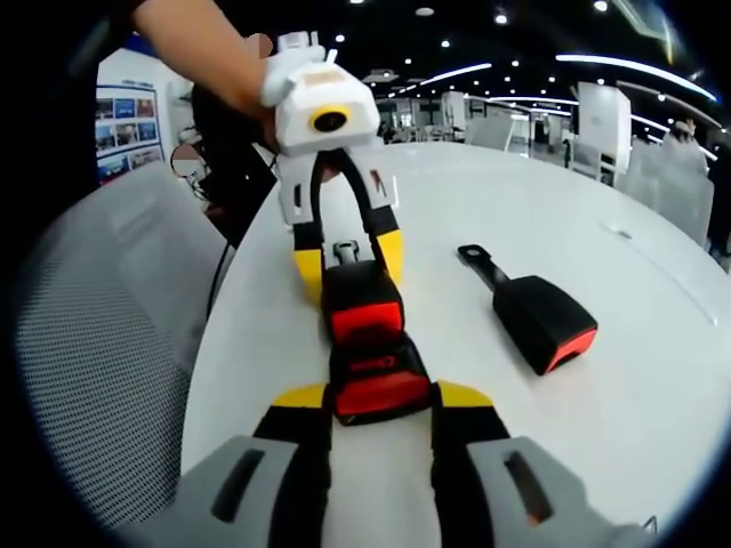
Looking through the camera, point (292, 135) is about 13 centimeters away.
The distance between the lens and point (307, 370) is 14 centimeters.
The distance between the camera and point (402, 399) comes out to 10 centimeters.
Of point (442, 308) and point (506, 371), the more remote from the camera is point (442, 308).
